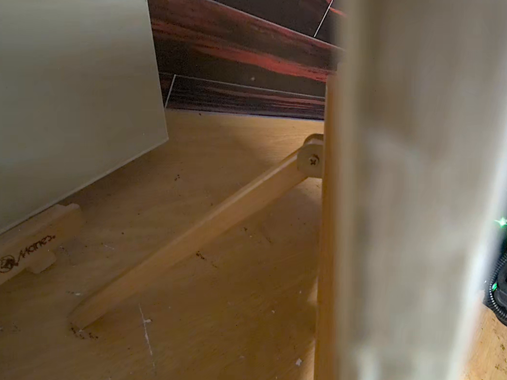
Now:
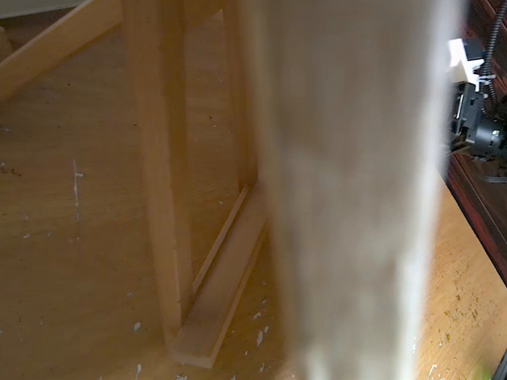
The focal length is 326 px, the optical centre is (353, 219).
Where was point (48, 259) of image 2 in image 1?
out of view
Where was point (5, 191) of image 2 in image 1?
[87, 358]
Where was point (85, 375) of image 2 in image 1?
out of view
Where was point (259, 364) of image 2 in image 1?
out of view
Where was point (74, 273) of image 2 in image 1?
out of view
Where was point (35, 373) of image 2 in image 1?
out of view
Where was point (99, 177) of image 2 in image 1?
[164, 318]
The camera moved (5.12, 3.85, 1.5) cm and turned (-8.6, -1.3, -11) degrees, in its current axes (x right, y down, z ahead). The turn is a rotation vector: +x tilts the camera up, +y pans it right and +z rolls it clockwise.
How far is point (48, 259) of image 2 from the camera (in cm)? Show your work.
In image 1: out of view, so can't triangulate
Estimated depth ≈ 23.0 cm
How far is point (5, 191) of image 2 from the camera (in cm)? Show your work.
In image 1: (87, 358)
Lens distortion: small, but non-square pixels can throw off triangulation
Estimated depth ≈ 23.1 cm
